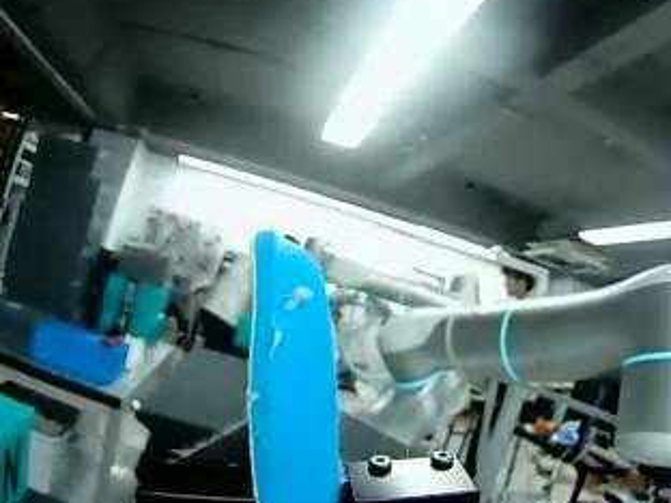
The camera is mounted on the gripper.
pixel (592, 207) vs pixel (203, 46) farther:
Pixel (592, 207).
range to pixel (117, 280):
1.9m.
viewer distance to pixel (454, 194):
4.5m.
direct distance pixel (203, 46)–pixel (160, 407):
2.8m.
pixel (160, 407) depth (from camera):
1.3m.
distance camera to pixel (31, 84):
3.5m.
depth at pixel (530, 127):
3.0m.
